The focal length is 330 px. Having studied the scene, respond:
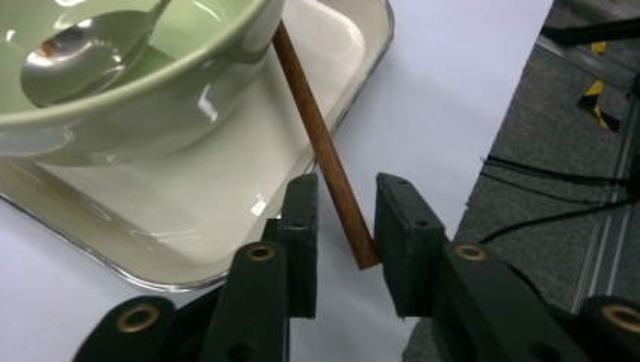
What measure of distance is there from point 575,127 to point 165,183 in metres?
1.140

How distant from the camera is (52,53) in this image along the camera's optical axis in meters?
0.113

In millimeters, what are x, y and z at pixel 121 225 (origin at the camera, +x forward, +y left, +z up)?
(114, 69, -15)

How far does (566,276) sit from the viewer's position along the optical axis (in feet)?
2.566

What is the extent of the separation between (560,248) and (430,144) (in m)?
0.880

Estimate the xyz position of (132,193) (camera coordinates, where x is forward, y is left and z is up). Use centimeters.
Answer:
(11.8, 6.8, -0.4)

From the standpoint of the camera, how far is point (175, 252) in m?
0.113

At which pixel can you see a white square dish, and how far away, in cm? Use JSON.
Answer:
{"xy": [249, 187], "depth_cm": 12.4}

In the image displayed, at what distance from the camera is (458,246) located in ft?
0.229

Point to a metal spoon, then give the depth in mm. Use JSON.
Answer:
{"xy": [82, 56], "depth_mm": 111}

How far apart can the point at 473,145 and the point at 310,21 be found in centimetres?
9.4

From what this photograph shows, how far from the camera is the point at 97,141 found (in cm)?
7.1

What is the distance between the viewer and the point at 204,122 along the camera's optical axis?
9.4 cm

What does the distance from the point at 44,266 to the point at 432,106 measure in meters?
0.161

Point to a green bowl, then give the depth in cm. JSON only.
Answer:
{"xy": [153, 98], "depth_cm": 6.4}

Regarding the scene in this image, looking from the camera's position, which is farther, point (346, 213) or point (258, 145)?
point (258, 145)

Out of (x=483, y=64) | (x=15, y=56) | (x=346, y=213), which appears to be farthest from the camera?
(x=483, y=64)

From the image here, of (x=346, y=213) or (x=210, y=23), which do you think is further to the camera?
(x=210, y=23)

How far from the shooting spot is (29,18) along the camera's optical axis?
120 millimetres

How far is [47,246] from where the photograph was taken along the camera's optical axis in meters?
0.110
